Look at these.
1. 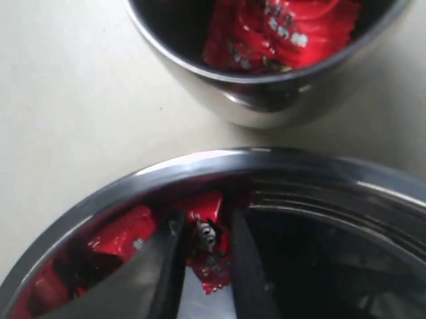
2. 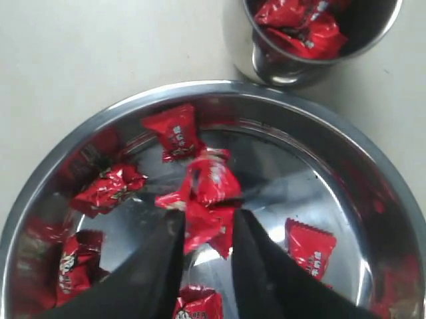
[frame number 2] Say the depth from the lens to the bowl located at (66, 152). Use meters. 0.168m
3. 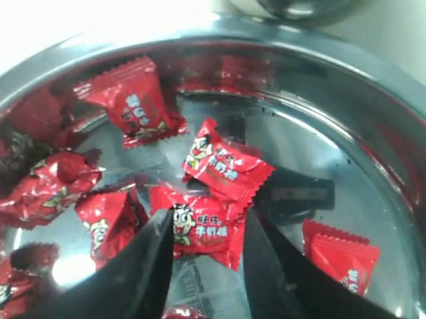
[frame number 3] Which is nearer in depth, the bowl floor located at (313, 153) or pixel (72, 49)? pixel (72, 49)
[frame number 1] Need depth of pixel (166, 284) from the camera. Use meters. 0.073m
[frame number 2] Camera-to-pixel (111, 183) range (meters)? 0.184m
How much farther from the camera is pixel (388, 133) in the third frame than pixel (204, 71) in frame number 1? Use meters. 0.048m
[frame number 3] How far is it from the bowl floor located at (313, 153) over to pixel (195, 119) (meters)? 0.052m
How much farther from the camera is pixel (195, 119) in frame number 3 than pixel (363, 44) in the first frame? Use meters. 0.077m
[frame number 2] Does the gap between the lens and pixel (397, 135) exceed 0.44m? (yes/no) no
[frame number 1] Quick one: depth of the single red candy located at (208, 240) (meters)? 0.111m
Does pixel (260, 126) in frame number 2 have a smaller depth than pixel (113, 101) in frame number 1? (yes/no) no
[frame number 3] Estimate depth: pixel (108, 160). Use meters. 0.141m
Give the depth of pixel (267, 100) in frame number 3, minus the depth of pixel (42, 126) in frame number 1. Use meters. -0.030m
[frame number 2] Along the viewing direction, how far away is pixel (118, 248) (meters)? 0.206m
